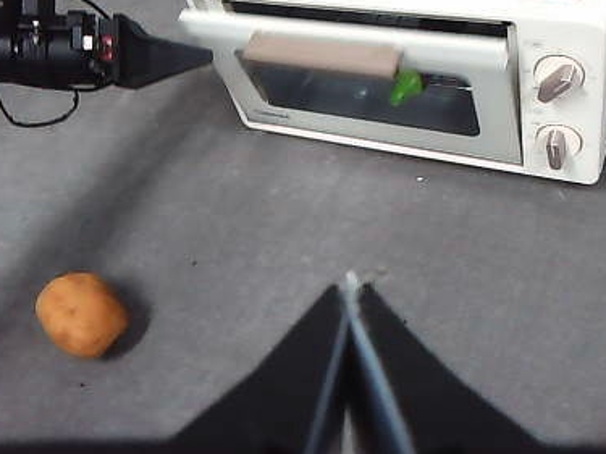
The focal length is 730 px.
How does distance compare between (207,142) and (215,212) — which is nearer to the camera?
(215,212)

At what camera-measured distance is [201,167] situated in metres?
0.778

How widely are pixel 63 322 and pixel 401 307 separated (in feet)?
0.929

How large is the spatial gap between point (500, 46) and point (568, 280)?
205mm

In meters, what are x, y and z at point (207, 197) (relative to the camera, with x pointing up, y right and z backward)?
(0.030, -0.097, -0.751)

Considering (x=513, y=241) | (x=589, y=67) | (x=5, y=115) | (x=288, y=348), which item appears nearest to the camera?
(x=288, y=348)

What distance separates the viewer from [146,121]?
0.842 metres

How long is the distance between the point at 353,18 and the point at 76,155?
391mm

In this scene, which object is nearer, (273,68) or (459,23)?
(459,23)

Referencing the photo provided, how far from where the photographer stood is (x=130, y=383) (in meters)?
0.645

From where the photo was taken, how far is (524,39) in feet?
1.695

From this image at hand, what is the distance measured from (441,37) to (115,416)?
406 millimetres

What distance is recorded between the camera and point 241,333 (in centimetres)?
64.7

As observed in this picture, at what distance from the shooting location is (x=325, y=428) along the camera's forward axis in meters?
0.099

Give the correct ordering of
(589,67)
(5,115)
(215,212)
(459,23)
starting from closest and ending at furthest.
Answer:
(589,67), (459,23), (215,212), (5,115)

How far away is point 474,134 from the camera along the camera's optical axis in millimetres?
631

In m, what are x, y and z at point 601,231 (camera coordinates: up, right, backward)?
(-0.005, 0.258, -0.616)

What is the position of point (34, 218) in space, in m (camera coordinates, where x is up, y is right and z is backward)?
(0.010, -0.281, -0.792)

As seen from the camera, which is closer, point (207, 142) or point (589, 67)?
point (589, 67)

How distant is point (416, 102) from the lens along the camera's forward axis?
0.635m

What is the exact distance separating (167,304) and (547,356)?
1.099ft

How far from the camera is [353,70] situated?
1.883 ft

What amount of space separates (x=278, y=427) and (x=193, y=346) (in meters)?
0.580
